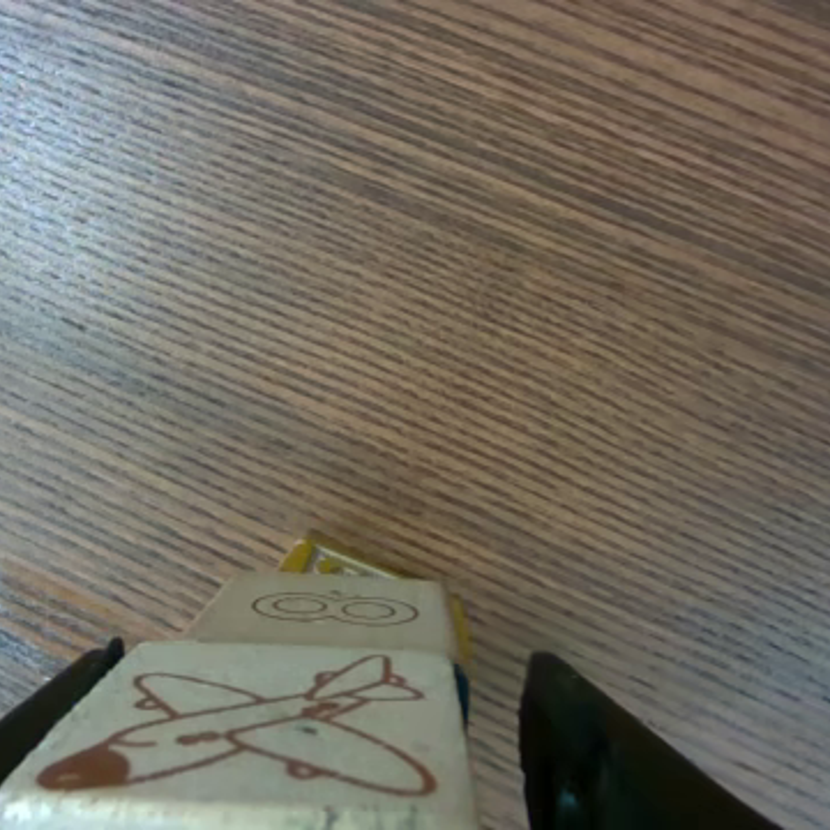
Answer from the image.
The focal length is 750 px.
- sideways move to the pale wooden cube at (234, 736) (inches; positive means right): -0.3
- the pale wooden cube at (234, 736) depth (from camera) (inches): 2.4
